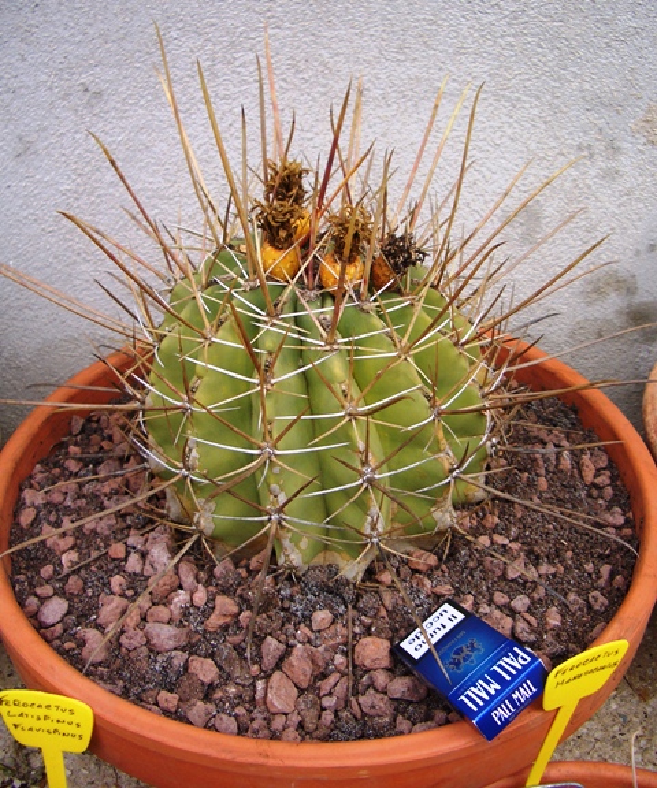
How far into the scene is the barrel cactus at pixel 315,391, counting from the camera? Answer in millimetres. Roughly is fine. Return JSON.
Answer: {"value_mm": 750}
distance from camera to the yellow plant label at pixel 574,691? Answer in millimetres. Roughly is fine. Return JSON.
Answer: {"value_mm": 717}
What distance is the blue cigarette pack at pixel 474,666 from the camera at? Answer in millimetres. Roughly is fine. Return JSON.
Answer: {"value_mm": 715}
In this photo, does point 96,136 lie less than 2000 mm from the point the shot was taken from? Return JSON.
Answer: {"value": true}
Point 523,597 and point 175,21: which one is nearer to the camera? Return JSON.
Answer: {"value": "point 523,597"}
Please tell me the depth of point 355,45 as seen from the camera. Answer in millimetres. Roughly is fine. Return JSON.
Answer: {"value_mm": 1060}
